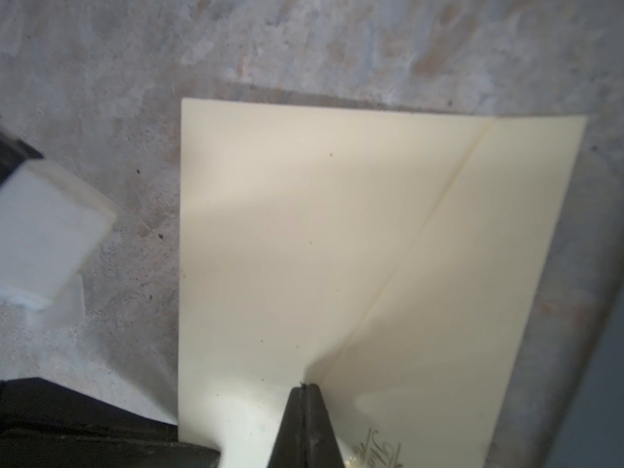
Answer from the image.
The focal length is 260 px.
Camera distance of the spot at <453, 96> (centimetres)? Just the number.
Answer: 7.5
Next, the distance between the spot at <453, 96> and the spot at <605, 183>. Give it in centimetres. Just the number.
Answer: 3.8
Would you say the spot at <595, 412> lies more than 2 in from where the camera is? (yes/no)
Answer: Yes.
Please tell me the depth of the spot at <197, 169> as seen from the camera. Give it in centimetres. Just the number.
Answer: 10.7
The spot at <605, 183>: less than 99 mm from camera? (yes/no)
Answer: Yes.
